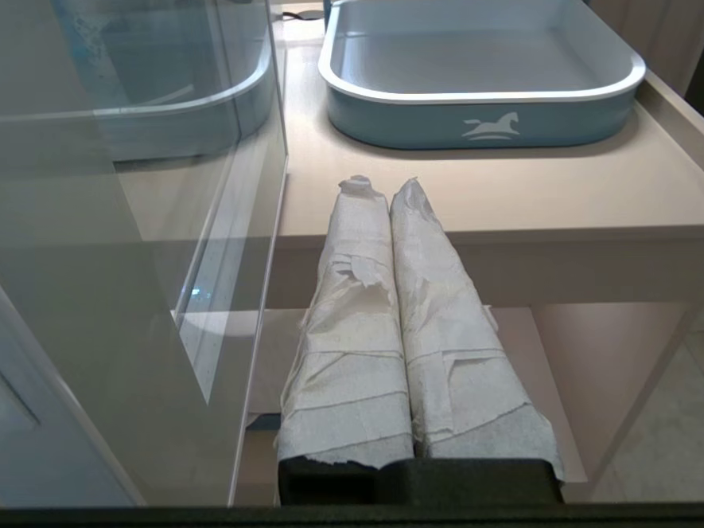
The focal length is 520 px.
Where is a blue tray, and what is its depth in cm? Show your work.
Location: (484, 117)
Endpoints: (321, 74), (644, 66)
Size in pixels = sqrt((644 - 321)**2 + (74 - 66)**2) = 323 px
Physical size ~ 33.4 cm
Depth = focal length * physical size / size in pixels = 520 * 33.4 / 323 = 53.8 cm
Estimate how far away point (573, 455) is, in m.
0.777
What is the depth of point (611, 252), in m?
0.456
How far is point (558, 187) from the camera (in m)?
0.478
